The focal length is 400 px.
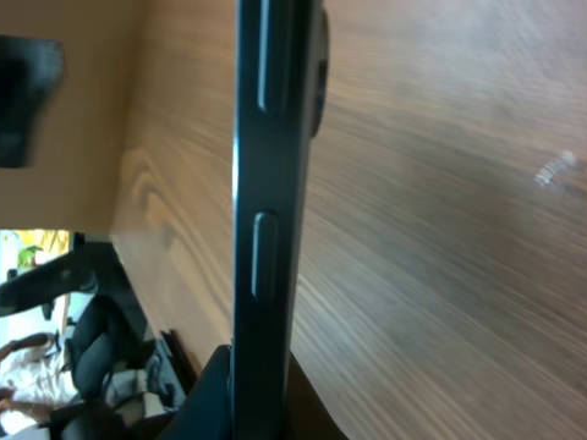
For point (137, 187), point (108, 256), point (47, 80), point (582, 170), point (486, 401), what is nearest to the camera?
point (47, 80)

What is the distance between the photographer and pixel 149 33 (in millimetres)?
649

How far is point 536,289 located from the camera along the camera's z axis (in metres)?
0.20

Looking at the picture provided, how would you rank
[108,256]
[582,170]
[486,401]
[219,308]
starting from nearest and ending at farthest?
[582,170] → [486,401] → [219,308] → [108,256]

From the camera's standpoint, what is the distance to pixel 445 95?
0.766 ft

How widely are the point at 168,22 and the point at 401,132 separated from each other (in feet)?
1.58

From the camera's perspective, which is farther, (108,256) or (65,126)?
(108,256)

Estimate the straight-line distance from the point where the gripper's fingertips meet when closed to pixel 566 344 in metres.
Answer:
0.16

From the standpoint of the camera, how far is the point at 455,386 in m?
0.22

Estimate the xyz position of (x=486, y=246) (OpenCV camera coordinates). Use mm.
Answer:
(99, 14, 214)

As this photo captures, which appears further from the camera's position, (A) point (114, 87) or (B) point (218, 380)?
(A) point (114, 87)

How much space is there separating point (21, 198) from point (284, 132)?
2.753 feet

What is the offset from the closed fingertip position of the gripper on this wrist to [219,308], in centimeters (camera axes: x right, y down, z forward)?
(-7.3, 6.4, 34.2)

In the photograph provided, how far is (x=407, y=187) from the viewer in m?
0.25

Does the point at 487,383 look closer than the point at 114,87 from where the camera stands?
Yes

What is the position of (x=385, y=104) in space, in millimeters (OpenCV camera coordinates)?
(60, -75, 265)

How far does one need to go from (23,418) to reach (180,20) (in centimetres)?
258.4

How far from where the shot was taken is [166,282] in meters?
0.56

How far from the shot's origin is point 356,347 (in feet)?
0.92

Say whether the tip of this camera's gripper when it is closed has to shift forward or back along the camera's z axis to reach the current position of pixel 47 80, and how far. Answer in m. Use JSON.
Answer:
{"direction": "forward", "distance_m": 0.061}

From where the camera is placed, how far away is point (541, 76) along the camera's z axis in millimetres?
196

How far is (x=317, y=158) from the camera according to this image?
31.6 cm

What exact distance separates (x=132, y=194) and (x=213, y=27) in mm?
365

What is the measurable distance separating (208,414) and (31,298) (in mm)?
1440

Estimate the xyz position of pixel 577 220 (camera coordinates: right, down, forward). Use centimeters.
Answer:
(12.3, 0.0, 18.4)

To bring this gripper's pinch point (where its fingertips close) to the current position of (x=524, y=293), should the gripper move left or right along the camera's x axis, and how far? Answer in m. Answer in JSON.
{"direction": "right", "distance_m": 0.119}

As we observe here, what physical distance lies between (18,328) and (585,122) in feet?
9.99
